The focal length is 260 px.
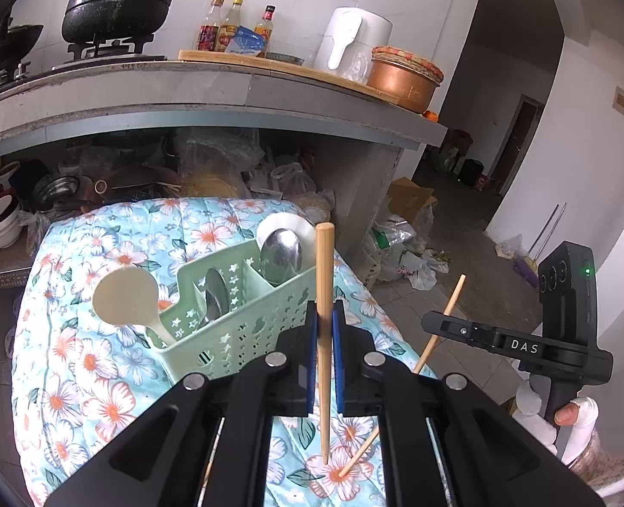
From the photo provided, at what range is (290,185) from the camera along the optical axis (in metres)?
0.797

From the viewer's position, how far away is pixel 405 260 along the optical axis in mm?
1199

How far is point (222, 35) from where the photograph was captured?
23.24 inches

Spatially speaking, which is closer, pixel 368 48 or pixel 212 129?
pixel 212 129

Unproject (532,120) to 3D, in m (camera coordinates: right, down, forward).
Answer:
(3.814, -2.294, 2.930)

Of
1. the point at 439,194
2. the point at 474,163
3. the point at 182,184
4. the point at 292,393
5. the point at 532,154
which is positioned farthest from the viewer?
the point at 474,163

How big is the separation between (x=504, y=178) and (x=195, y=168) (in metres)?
5.023

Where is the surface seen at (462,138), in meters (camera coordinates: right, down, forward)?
(2.698, -2.074, 3.872)

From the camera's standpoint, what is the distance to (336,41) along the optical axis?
62.5 centimetres

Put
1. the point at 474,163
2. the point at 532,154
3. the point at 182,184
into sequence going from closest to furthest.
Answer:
the point at 182,184, the point at 532,154, the point at 474,163

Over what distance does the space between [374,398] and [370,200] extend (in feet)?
2.481

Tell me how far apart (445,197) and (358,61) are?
2711 mm

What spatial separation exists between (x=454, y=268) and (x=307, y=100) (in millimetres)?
1569

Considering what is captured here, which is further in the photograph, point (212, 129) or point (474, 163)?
point (474, 163)

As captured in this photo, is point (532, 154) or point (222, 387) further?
point (532, 154)

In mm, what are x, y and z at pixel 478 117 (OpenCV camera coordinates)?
(3034, -2484, 3636)

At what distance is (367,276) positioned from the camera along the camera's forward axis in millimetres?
1030

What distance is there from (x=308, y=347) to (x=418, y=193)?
1279mm

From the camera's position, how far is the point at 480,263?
1769 mm

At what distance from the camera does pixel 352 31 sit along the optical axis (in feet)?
1.922

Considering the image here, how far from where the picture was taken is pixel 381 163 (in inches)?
27.52

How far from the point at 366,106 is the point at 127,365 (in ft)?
1.973

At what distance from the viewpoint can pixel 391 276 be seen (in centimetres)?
121.2
